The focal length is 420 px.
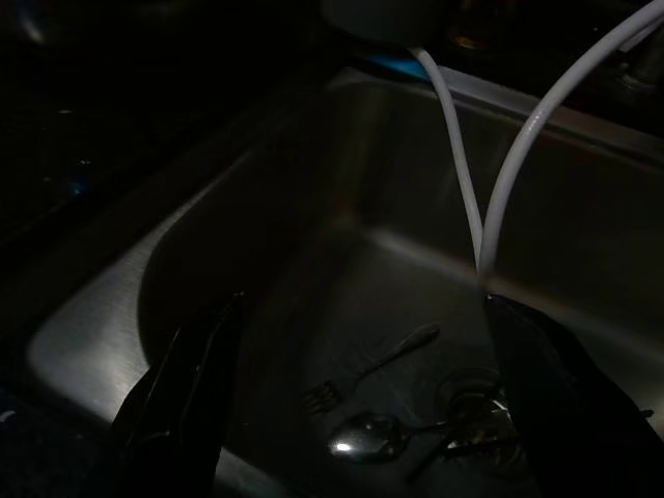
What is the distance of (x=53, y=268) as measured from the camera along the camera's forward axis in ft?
0.563

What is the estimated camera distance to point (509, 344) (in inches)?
3.72

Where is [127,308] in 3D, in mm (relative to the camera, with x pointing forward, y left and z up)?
(181, 90, -28)

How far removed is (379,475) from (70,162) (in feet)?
1.062

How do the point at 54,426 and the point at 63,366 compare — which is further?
the point at 63,366

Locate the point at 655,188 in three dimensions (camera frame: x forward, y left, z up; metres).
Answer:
(0.357, -0.277, 0.048)

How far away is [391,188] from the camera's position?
1.473ft

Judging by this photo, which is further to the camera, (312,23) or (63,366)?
(312,23)

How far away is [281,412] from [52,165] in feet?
0.888

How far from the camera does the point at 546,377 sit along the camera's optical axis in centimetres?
7.9

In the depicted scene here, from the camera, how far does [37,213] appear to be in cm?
16.8

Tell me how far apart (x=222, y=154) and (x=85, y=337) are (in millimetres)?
138

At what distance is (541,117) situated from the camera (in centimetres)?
26.1

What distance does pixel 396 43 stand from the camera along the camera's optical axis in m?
0.365

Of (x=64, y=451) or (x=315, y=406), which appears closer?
(x=64, y=451)

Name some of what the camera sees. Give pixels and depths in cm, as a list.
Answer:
- metal spoon (363, 437): 36.7 cm
- small metal fork (368, 368): 40.6 cm

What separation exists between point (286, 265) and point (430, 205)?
6.56 inches

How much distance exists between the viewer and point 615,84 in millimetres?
381
